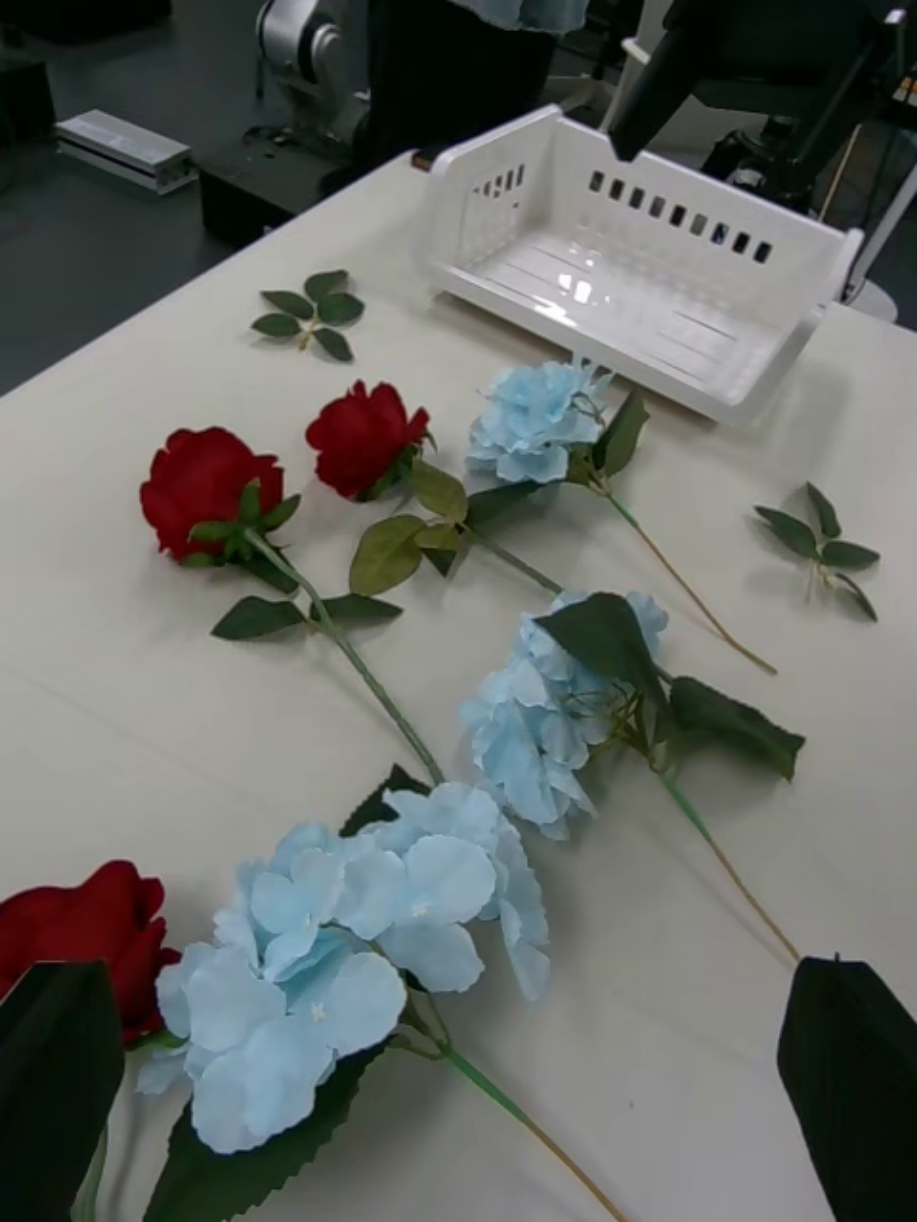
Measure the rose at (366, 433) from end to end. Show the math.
Real size ≈ 8.0 cm
Edges: (327, 482), (398, 394)
Apparent size = √((398 - 327)² + (482 - 394)²) = 113 px
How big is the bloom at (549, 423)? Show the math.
Real size ≈ 7.9 cm
Edges: (486, 412), (598, 432)
Apparent size = √((598 - 486)² + (432 - 412)²) = 114 px
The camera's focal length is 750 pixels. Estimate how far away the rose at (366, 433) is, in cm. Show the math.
Distance = focal length · real size / apparent size = 750 · 8.0 / 113 = 53.1 cm
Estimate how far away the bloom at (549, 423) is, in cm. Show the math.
Distance = focal length · real size / apparent size = 750 · 7.9 / 114 = 52.0 cm
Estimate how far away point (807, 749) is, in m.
0.479
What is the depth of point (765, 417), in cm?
71.9
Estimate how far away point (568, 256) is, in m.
0.838
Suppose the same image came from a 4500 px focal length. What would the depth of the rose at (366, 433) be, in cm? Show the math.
Distance = focal length · real size / apparent size = 4500 · 8.0 / 113 = 318.6 cm
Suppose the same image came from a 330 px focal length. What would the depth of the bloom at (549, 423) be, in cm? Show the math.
Distance = focal length · real size / apparent size = 330 · 7.9 / 114 = 22.9 cm
